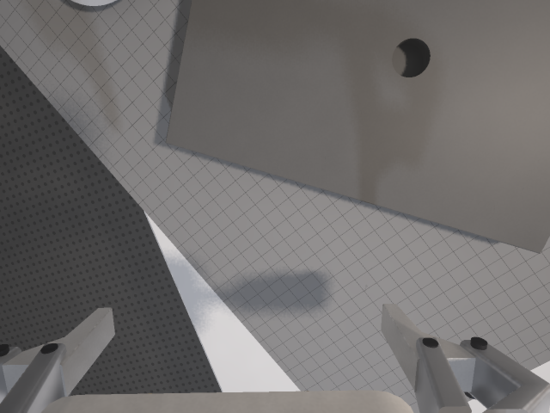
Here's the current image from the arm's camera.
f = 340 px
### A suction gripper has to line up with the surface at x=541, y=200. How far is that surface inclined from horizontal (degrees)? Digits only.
0

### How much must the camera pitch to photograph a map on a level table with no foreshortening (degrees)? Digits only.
16

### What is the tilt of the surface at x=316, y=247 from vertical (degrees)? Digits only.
90

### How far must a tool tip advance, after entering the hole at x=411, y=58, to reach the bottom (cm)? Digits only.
1.1

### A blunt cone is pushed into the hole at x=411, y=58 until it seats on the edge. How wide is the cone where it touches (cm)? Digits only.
1.5

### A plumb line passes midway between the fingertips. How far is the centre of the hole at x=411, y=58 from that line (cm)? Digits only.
11.8

